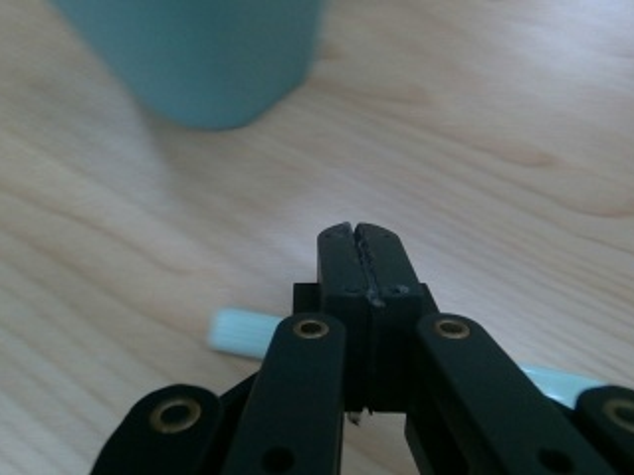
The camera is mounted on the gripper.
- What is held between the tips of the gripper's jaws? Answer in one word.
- Nothing
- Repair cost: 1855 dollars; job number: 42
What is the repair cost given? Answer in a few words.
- 1855 dollars
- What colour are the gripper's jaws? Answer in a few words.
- Black
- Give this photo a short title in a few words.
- Gripper above a wooden surface
- What's the distance from my viewpoint to the spot at 242,331 in inches?
- 5.1 inches
